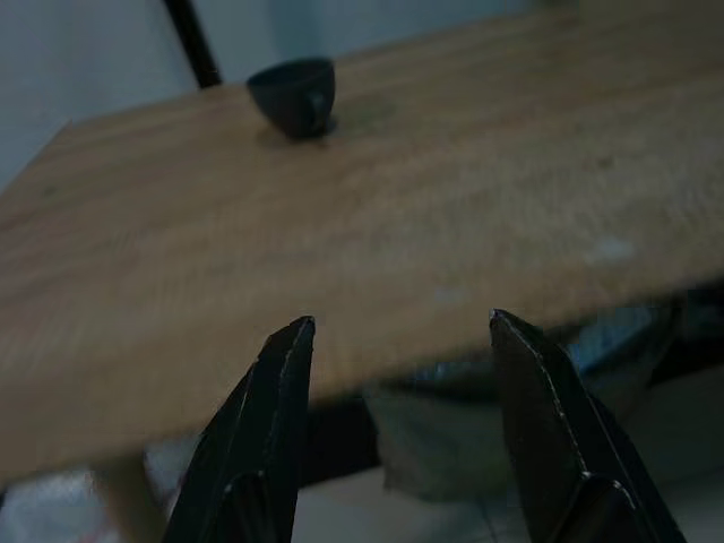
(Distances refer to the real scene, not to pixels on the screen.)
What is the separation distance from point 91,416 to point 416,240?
0.20 meters

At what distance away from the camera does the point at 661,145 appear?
30.9 centimetres

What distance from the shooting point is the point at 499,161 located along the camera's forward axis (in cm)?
34.2

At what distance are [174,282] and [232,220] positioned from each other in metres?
0.08

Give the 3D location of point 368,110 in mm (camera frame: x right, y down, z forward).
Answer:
(1, -168, 496)

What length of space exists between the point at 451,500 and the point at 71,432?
757 mm

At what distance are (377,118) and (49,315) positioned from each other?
33.3 cm

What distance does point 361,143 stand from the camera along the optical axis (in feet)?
1.41

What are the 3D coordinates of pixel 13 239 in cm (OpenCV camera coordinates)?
(-33.5, -2.6, 43.4)

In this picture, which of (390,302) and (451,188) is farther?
(451,188)

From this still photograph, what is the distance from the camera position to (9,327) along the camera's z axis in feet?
0.99

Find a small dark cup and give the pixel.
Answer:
[293, 96]

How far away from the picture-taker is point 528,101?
1.381ft

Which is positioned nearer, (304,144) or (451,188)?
(451,188)

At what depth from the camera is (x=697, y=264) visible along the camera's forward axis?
0.711ft

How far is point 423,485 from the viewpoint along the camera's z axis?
80.2 cm

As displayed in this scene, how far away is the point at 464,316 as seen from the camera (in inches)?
8.71

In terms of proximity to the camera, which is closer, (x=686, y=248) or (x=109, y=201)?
(x=686, y=248)
